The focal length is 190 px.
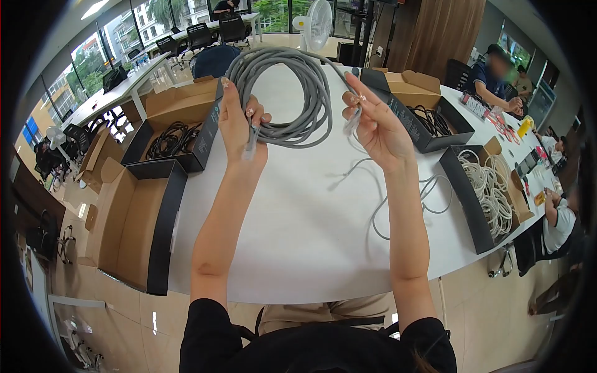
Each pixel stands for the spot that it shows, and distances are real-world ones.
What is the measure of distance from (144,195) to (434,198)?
33.26 inches

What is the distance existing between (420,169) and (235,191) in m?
0.51

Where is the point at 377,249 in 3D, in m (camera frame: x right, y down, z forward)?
(0.165, 0.141, 0.377)

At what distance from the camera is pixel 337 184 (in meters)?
0.46

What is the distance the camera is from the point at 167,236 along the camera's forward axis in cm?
35.8

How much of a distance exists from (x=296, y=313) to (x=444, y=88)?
4.447 ft

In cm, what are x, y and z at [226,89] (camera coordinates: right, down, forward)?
(-8.6, -10.8, 18.4)

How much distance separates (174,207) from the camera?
1.306ft

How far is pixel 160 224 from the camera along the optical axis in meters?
0.34

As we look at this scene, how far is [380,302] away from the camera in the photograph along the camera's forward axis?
43.1 centimetres

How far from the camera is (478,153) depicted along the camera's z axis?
442 millimetres

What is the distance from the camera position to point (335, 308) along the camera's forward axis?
18.78 inches

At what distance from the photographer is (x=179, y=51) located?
2.66m

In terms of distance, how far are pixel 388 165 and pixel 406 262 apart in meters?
0.17

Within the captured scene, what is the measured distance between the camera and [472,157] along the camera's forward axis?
491 mm

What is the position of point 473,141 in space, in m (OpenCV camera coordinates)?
(0.769, -0.198, 0.579)
